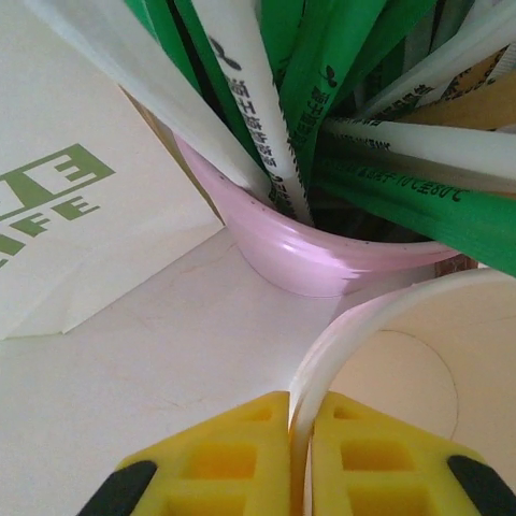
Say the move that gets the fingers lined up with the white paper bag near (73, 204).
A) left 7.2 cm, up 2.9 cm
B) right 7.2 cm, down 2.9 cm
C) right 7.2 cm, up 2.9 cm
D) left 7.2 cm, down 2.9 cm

A) left 7.2 cm, up 2.9 cm

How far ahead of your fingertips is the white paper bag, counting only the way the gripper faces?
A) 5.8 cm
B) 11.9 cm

A) 5.8 cm

